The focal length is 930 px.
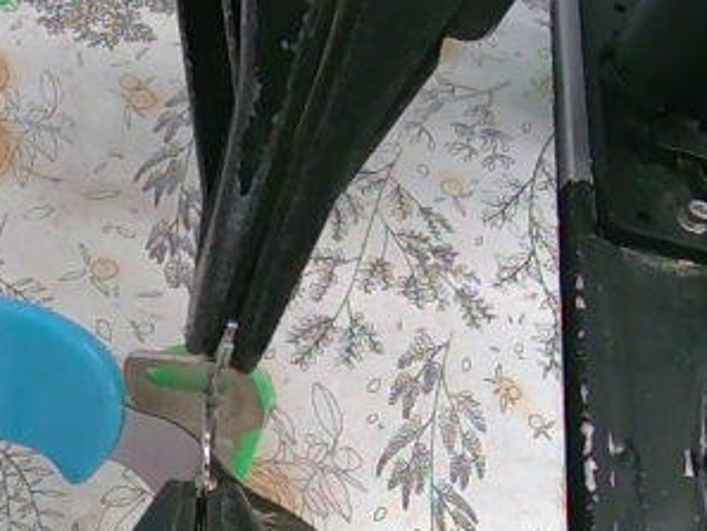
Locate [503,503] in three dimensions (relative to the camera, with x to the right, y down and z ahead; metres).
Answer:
(0.048, 0.076, 0.298)

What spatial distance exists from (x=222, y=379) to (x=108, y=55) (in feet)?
0.895

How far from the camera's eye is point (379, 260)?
0.352m

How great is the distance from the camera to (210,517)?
0.407 feet

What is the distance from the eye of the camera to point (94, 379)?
14.4cm

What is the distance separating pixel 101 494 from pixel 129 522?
12 millimetres

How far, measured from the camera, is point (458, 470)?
0.302 meters

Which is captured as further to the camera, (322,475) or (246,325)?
(322,475)

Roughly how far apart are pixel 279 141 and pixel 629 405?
242 mm

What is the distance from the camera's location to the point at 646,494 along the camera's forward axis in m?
0.316

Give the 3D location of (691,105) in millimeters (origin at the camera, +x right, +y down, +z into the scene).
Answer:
(142, -66, 428)

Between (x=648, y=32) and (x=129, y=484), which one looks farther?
(x=648, y=32)

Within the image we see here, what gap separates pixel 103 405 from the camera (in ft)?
0.474

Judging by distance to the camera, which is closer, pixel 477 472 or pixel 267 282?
pixel 267 282

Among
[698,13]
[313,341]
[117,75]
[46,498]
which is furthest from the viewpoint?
[698,13]

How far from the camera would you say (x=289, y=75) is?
12.9 cm

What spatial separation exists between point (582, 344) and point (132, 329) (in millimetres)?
163

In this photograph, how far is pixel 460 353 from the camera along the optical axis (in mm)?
333

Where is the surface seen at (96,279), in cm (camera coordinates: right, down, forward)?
(-8.8, 0.5, 31.0)

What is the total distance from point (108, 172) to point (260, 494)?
0.454 feet

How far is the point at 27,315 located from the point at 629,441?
242 mm

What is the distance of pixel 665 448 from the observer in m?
0.330

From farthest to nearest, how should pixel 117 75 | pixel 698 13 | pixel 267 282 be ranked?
1. pixel 698 13
2. pixel 117 75
3. pixel 267 282
